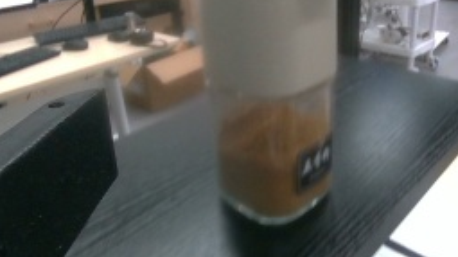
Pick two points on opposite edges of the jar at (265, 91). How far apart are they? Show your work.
Real size ≈ 5.9 cm
Opposite edges: (211, 91), (331, 91)
Size in the image = 331 - 211 = 120 px
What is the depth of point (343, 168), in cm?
24.9
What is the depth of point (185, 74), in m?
2.190
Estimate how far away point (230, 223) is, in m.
0.208
